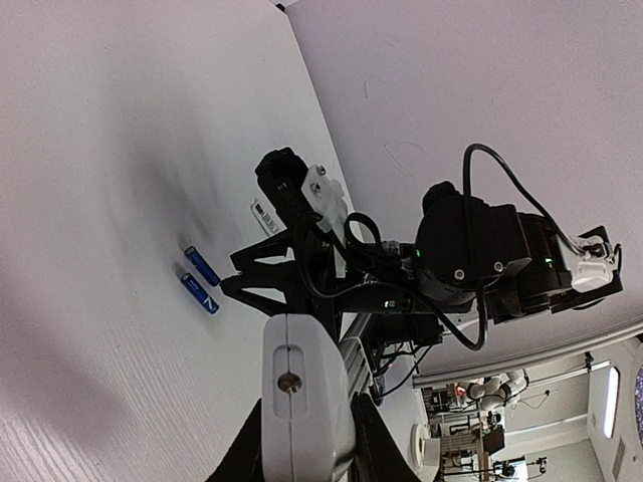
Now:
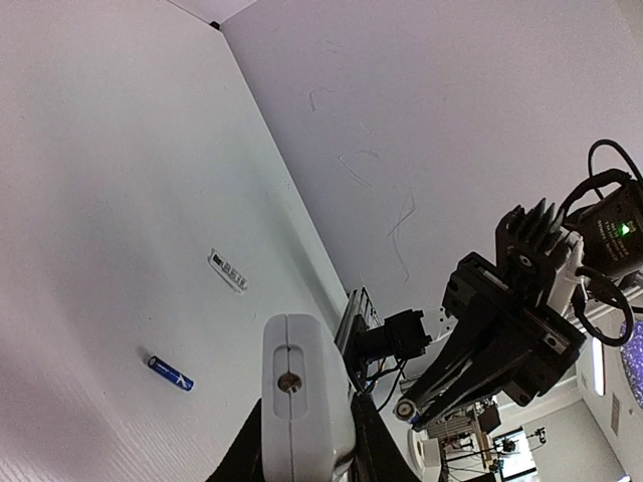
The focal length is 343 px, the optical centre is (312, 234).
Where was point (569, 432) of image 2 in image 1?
[569, 469]
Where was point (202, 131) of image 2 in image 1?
[260, 96]
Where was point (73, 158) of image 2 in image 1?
[145, 91]
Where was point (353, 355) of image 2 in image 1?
[371, 335]
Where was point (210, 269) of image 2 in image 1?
[251, 216]
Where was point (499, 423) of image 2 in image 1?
[503, 446]
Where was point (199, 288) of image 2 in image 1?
[238, 228]
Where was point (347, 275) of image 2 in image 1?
hidden
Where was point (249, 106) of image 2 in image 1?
[305, 86]
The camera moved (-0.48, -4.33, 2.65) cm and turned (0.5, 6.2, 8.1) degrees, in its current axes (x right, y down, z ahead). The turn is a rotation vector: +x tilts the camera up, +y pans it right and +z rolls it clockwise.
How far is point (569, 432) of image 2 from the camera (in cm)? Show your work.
Same point in image 1: (569, 469)
Lens distortion: too large to triangulate
Depth ≈ 338.3 cm
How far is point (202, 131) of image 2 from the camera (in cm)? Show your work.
Same point in image 1: (260, 96)
Lens distortion: too large to triangulate
Depth ≈ 45.5 cm
